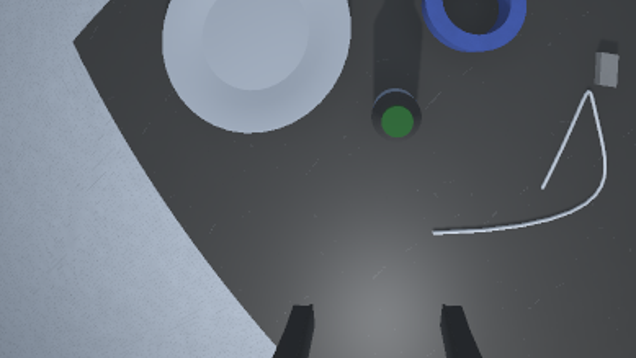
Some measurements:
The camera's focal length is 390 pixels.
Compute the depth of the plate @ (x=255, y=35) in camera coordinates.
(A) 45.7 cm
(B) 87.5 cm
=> (A) 45.7 cm
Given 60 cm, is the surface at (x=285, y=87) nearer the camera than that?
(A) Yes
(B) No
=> (A) Yes
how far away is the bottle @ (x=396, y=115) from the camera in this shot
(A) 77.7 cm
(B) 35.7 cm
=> (B) 35.7 cm
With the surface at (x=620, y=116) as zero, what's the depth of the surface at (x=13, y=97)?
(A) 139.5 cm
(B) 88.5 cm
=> (B) 88.5 cm
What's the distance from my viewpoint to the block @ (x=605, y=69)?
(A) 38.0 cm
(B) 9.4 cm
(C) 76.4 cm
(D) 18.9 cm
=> (A) 38.0 cm
